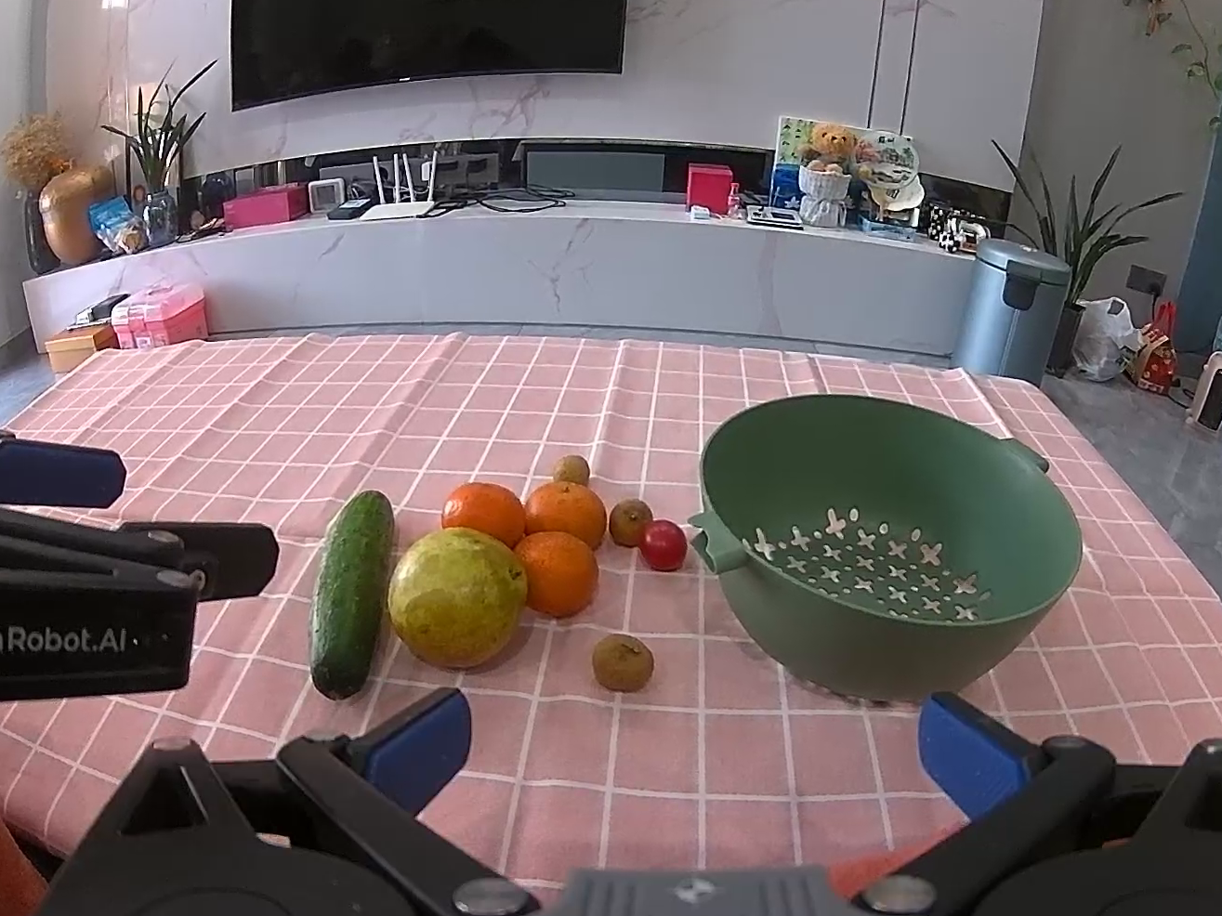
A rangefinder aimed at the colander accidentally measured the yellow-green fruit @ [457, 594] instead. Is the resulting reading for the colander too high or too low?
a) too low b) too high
a) too low
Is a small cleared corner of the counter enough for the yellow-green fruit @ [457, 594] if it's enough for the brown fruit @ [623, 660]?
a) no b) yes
a) no
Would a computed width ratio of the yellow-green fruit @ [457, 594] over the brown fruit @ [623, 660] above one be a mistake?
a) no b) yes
a) no
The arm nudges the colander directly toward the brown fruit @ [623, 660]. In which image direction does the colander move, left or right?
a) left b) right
a) left
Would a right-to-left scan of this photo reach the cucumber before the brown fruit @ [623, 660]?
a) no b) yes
a) no
